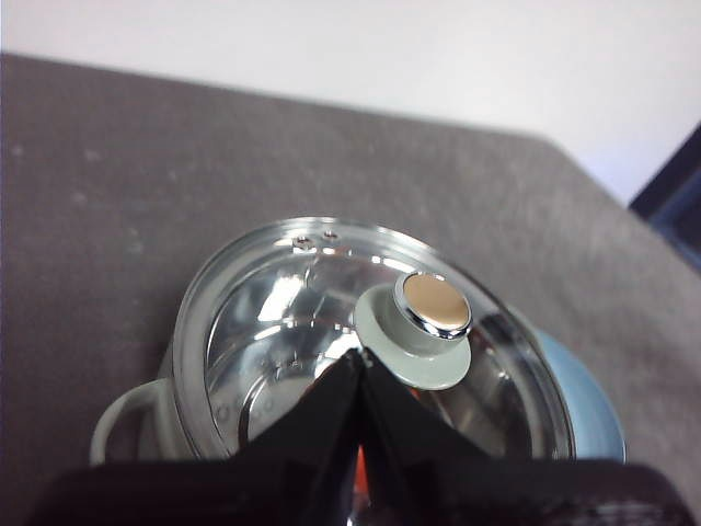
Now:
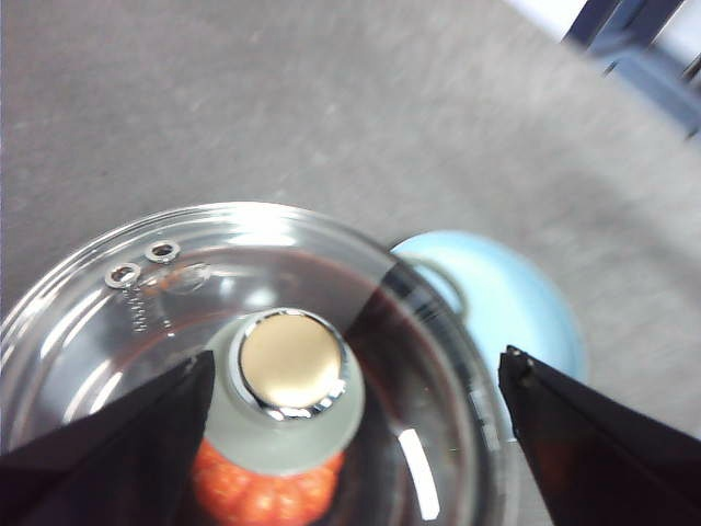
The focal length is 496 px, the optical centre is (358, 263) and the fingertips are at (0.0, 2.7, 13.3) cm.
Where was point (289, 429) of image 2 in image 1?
[421, 355]
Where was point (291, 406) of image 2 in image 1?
[434, 325]
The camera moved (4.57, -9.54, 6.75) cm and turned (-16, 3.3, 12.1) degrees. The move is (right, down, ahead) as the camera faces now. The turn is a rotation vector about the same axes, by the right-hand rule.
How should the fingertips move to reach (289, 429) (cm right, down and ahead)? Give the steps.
Same point in image 1: (421, 355)
Lens distortion: small
Without the rotation = (421, 355) rotated by (16, -3.3, -12.1) degrees = (395, 204)
Disparity in y = 204 - 429 = -225 px
Pixels from centre = 204 - 263 = -59 px
Depth = (focal length * move down - pixels from centre * move ahead) / disparity = (496 * (-9.54) - (-59) * 6.75) / (-225) = (-4731.84 - (-398.25)) / (-225) = -4333.59 / (-225) = 19.3 cm
Right of the camera = (x - centre x) * depth / focal length = (289 - 358) * 19.3 / 496 = -2.7 cm
Down from the camera = (y - centre y) * depth / focal length = (429 - 263) * 19.3 / 496 = 6.5 cm
From the fingertips = (right, down, depth) - fingertips = (-2.7, 6.5, 19.3) - (0.0, 2.7, 13.3) = (-2.7, 3.8, 6.0) cm
If I closed now, would that point be between the fingertips? no
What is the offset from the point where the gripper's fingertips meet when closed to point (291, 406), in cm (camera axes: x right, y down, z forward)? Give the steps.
Same point in image 1: (434, 325)
Lens distortion: small
Without the rotation = (434, 325) rotated by (16, -3.3, -12.1) degrees = (402, 172)
Disparity in y = 172 - 406 = -234 px
Pixels from centre = 172 - 263 = -91 px
Depth = (focal length * move down - pixels from centre * move ahead) / disparity = (496 * (-9.54) - (-91) * 6.75) / (-234) = (-4731.84 - (-614.25)) / (-234) = -4117.59 / (-234) = 17.6 cm
Right of the camera = (x - centre x) * depth / focal length = (291 - 358) * 17.6 / 496 = -2.4 cm
Down from the camera = (y - centre y) * depth / focal length = (406 - 263) * 17.6 / 496 = 5.1 cm
From the fingertips = (right, down, depth) - fingertips = (-2.4, 5.1, 17.6) - (0.0, 2.7, 13.3) = (-2.4, 2.4, 4.3) cm
If I closed now, would that point be between the fingertips? no
